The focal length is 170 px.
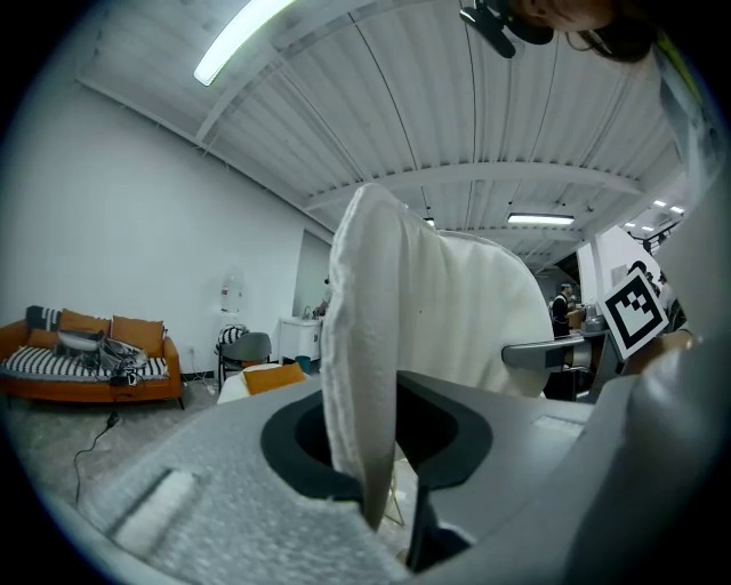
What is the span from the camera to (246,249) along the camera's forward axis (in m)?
2.027

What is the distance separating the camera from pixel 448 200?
7.952ft

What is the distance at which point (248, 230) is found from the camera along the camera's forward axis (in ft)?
6.661

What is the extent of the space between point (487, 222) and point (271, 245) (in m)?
3.803

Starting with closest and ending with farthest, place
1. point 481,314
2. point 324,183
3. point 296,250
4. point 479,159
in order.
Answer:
1. point 481,314
2. point 479,159
3. point 324,183
4. point 296,250

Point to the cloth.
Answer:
(372,343)

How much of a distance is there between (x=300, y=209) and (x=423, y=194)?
2020mm

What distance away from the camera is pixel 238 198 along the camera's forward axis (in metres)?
1.827

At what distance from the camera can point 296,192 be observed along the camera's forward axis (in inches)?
98.56

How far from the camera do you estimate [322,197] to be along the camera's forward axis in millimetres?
2546

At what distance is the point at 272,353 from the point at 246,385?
1.406 m

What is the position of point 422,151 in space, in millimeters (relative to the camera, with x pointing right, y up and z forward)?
(608, 1576, 1621)

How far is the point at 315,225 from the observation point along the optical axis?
327.2 centimetres

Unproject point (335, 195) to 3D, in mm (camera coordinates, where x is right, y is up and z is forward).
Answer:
(-511, 1431, 2437)

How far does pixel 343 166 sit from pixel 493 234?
3.122 m

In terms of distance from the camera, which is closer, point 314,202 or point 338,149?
point 338,149

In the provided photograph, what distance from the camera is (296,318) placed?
2.800 m

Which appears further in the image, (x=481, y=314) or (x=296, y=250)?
(x=296, y=250)
